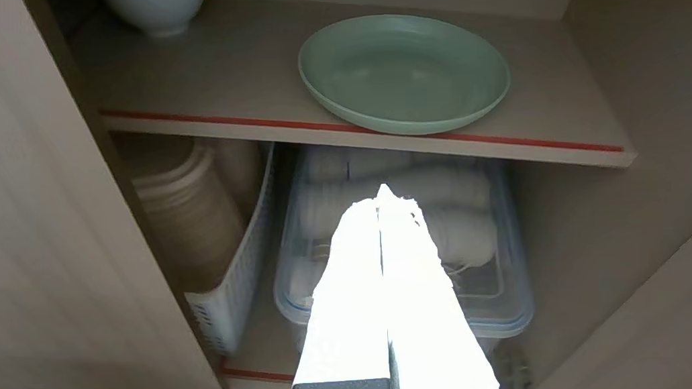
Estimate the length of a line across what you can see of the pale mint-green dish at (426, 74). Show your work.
Physical size ≈ 20.4 cm
Edge pixels: (301, 74), (509, 74)
Apparent size = 509 - 301 = 208 px
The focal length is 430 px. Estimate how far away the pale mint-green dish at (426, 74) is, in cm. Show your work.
Depth = focal length × physical size / apparent size = 430 × 20.4 / 208 = 42.2 cm
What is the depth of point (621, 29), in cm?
40.2
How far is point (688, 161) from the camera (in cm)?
31.7
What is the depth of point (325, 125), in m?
0.383
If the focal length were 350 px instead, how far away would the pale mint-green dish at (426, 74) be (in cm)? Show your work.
Depth = focal length × physical size / apparent size = 350 × 20.4 / 208 = 34.3 cm
